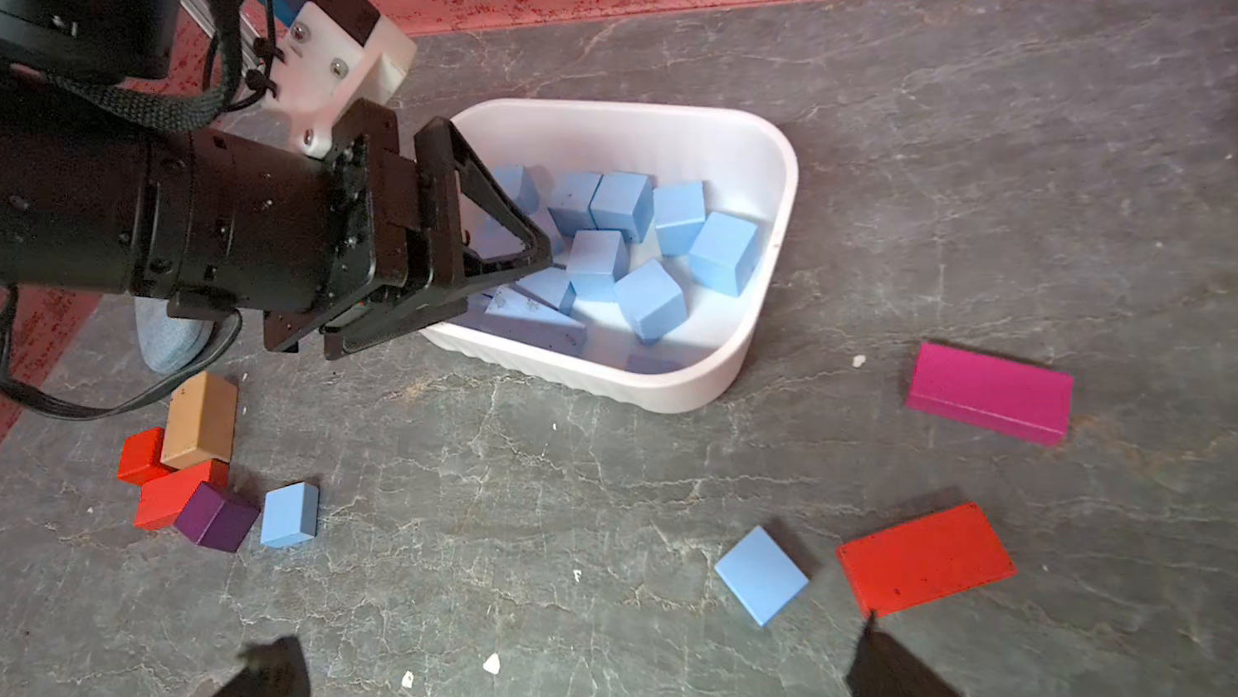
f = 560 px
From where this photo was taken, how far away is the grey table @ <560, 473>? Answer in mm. Somewhere near 319 millimeters.
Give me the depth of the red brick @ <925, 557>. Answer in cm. Around 24 centimeters.
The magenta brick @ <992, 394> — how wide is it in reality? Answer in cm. Probably around 3 centimeters.
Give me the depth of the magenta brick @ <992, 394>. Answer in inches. Estimated at 10 inches.
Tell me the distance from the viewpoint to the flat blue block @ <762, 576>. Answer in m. Somewhere near 0.25 meters.
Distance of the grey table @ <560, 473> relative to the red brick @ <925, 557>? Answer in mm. Best guess: 178 millimeters.
